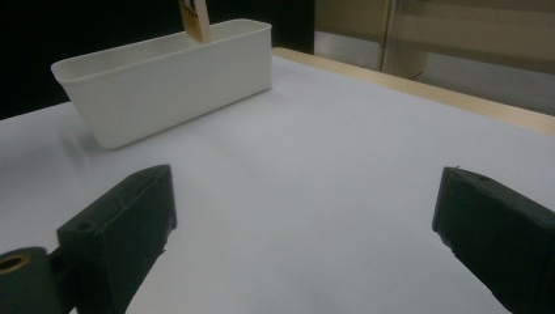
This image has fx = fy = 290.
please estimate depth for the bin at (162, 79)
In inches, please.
13.6
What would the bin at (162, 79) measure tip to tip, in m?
0.258
